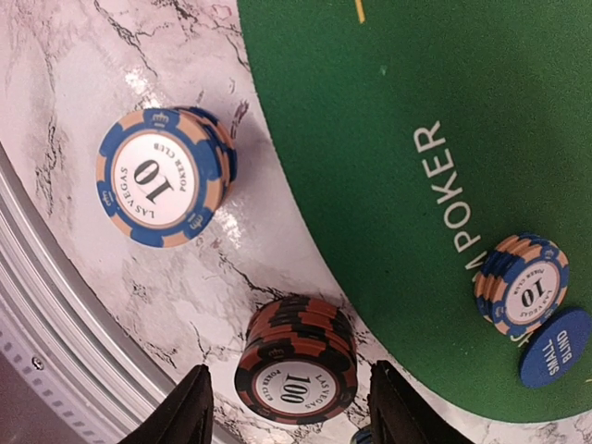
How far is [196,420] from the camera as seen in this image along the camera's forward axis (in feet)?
0.248

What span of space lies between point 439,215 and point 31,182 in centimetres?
16.7

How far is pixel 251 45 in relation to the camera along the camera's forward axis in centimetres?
8.9

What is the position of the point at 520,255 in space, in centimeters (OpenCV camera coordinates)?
(8.3, 1.3, 9.3)

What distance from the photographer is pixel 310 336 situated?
0.089 meters

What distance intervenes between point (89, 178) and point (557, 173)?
0.597 ft

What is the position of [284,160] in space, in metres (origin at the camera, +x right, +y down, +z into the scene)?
(-0.001, -0.018, 0.099)

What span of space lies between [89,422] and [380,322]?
20.7cm

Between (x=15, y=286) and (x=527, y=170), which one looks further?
(x=15, y=286)

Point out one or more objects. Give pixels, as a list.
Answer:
- blue button disc (556, 347)

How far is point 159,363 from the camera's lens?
0.131 m

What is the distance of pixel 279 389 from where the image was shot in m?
0.091

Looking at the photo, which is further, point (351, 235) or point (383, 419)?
point (351, 235)

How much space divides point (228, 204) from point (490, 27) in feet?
0.364

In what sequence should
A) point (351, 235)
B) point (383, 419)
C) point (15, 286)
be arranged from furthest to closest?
point (15, 286) > point (351, 235) > point (383, 419)

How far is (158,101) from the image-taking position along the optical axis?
0.320 feet

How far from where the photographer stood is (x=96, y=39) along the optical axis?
9.1 centimetres

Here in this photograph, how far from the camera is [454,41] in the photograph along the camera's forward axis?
0.083 meters
